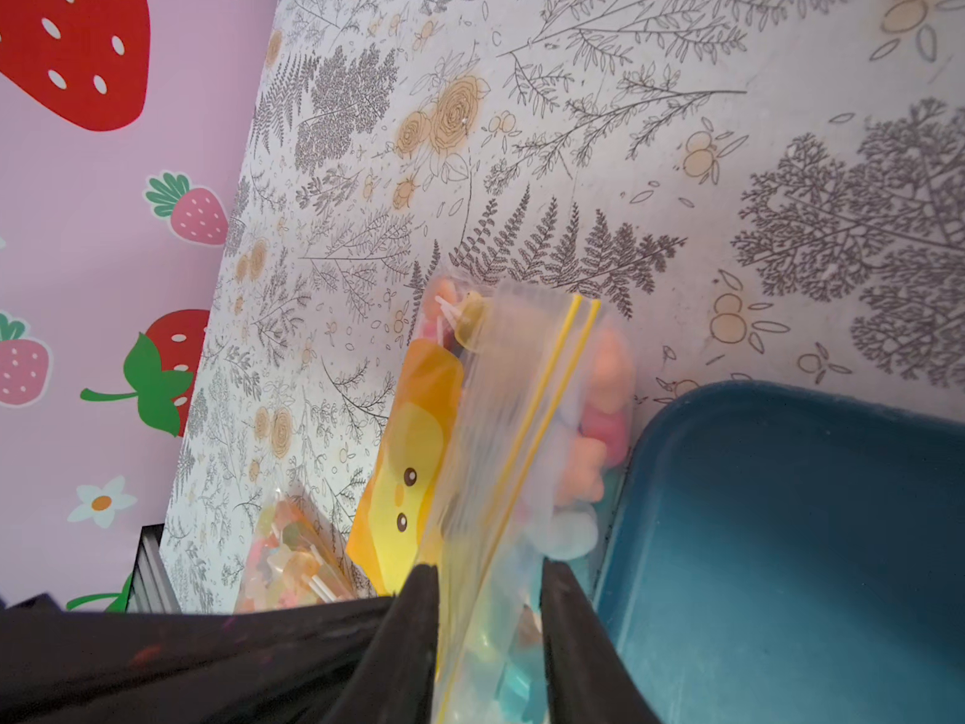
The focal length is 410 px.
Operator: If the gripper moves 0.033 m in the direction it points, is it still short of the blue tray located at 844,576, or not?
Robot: No.
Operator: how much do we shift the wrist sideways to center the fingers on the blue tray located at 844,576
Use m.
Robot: Something like 0.097 m to the right.
